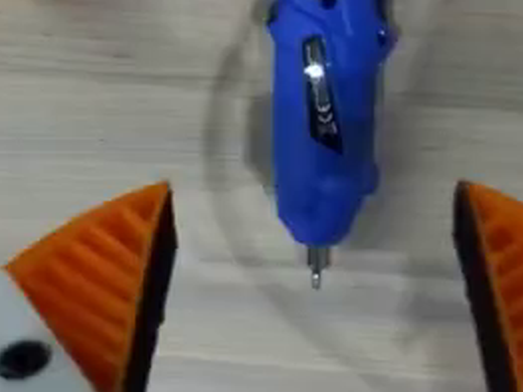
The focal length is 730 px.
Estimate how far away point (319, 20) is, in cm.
30.5
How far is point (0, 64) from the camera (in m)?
0.36
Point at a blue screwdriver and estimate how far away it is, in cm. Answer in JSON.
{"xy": [325, 18], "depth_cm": 30.5}
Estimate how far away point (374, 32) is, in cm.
31.2
